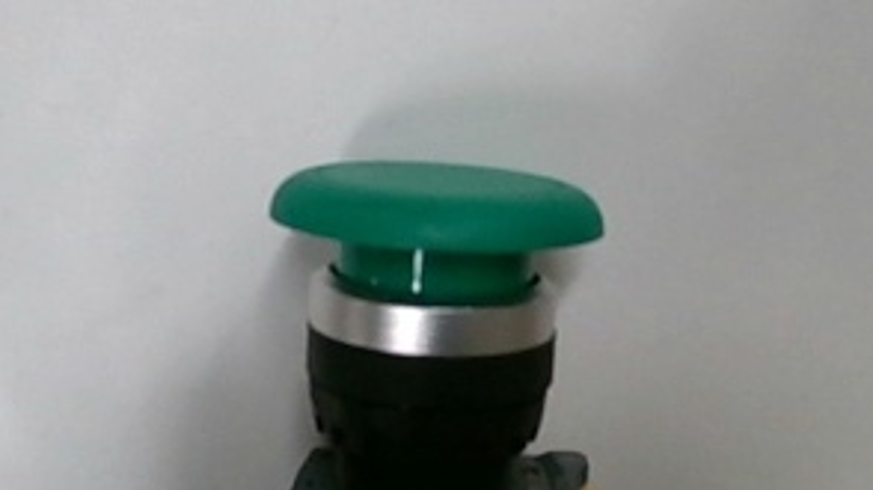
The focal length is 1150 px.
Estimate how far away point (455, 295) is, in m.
0.126
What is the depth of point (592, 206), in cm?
13.0
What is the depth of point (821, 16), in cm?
15.5
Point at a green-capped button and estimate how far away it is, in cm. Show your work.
Position in the image: (449, 236)
Opposite edges: (282, 224), (587, 242)
Size in pixels = √((587 − 282)² + (242 − 224)²) = 306 px
Physical size ≈ 3.4 cm
Depth = focal length × physical size / size in pixels = 1150 × 3.4 / 306 = 12.8 cm
